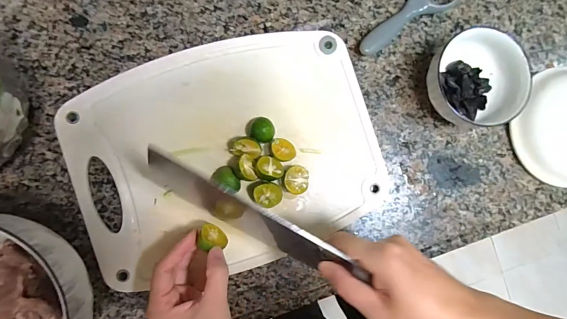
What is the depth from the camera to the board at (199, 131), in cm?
36.4
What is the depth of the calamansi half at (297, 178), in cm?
36.2
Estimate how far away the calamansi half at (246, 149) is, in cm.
35.7
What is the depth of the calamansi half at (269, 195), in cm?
35.9
